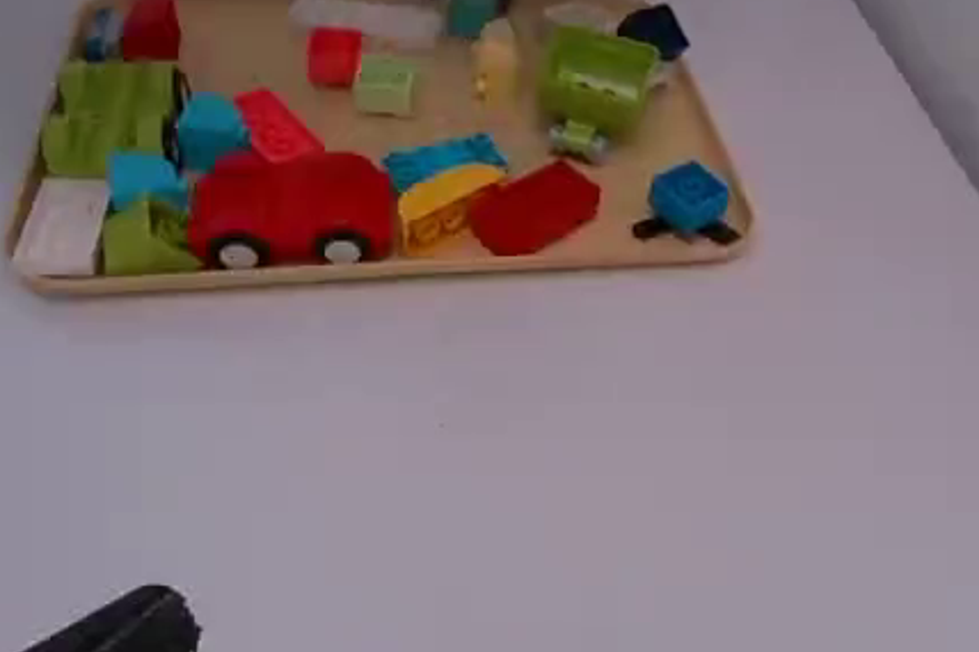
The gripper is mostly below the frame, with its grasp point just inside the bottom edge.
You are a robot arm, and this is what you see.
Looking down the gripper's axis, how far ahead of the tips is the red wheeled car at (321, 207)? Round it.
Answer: 34 cm
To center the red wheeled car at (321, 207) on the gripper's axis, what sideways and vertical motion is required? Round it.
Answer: 15 cm left; 7 cm down
